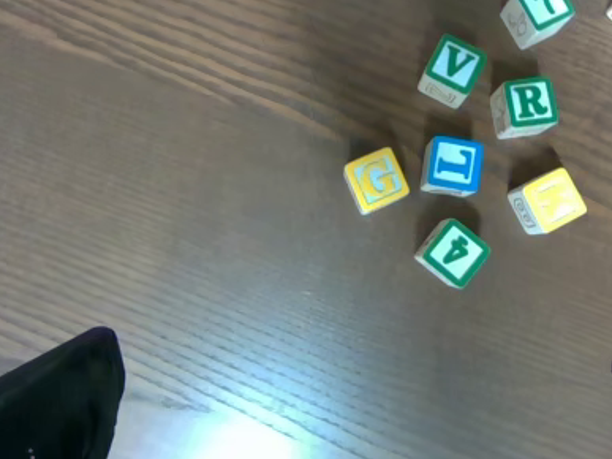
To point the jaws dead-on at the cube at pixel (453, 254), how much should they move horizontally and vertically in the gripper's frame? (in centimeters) Right by 5.1 centimeters / down by 9.7 centimeters.
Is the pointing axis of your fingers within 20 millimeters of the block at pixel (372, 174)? No.
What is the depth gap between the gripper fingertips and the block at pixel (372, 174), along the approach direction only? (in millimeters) 199 millimeters.
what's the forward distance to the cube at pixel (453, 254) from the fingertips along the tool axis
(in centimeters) 17.6 centimeters.
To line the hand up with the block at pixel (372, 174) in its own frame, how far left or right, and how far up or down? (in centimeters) Right by 0.5 centimeters / down by 5.8 centimeters.
